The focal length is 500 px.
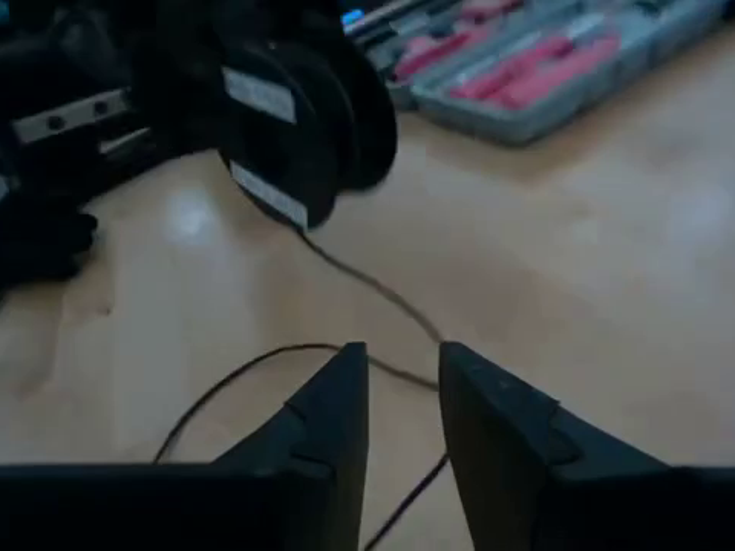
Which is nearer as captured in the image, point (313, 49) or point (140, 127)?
point (313, 49)

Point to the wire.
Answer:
(369, 282)

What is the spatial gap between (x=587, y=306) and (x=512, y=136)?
14.2 centimetres

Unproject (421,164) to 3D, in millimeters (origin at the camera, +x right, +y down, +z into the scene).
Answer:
(37, -76, 343)

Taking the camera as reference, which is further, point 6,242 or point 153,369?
point 6,242

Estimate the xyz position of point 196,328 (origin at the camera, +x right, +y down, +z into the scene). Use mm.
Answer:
(-98, 30, 284)

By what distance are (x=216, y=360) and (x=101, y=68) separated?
147 mm

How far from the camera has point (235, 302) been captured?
11.48 inches

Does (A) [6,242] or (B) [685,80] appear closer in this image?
(B) [685,80]

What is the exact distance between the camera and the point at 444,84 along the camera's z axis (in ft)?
1.240

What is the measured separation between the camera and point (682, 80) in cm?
31.6

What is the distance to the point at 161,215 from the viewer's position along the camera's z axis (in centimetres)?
42.4

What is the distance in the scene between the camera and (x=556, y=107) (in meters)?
0.305

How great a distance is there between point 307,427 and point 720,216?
22.9 cm

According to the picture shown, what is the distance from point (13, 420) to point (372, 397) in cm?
21.7

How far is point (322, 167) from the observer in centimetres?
16.1

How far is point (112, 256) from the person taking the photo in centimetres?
39.6

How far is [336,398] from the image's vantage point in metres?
0.077
